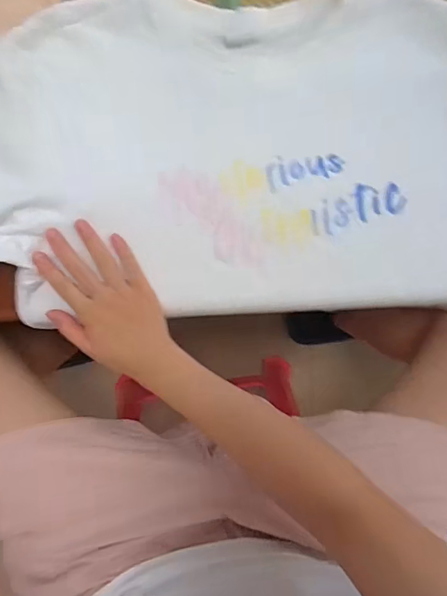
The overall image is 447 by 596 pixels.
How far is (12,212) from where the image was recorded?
17.46 inches

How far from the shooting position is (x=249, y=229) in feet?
1.53

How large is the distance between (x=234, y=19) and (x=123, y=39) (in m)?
0.11

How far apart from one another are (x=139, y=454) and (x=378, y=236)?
322 millimetres

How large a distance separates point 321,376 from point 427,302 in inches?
17.40

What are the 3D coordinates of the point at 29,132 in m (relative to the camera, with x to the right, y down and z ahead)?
(-0.180, -0.149, 0.447)

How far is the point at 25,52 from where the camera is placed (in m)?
0.44

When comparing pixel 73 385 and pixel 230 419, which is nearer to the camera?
pixel 230 419

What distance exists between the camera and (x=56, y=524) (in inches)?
16.51

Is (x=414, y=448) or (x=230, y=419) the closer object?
(x=230, y=419)

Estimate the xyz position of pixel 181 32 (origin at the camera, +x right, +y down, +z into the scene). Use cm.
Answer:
(-4.0, -24.8, 47.3)

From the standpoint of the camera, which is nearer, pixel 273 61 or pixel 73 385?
pixel 273 61

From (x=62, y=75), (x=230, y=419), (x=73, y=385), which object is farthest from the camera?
(x=73, y=385)

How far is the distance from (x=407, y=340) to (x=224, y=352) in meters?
0.44

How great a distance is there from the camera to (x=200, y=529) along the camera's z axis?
1.433 ft

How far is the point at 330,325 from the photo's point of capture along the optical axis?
35.14 inches

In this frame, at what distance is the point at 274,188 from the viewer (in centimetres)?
46.5

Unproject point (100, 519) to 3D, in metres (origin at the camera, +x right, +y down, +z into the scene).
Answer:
(-0.118, 0.216, 0.430)

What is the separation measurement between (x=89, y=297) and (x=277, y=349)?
568 millimetres

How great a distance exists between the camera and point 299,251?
473 millimetres

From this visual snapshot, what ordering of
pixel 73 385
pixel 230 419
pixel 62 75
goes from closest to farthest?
pixel 230 419 < pixel 62 75 < pixel 73 385

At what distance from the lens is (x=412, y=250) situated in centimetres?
47.9

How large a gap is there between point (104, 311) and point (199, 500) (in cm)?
20.7
